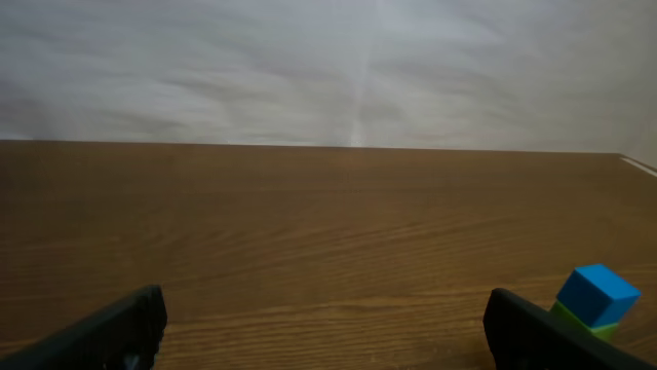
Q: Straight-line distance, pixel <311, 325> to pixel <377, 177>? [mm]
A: About 335 mm
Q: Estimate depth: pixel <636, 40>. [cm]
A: About 71.4 cm
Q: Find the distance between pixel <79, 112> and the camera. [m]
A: About 0.536 m
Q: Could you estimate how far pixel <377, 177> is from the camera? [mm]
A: About 587 mm
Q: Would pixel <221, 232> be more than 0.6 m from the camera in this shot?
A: No
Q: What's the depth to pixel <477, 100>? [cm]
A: About 70.1 cm
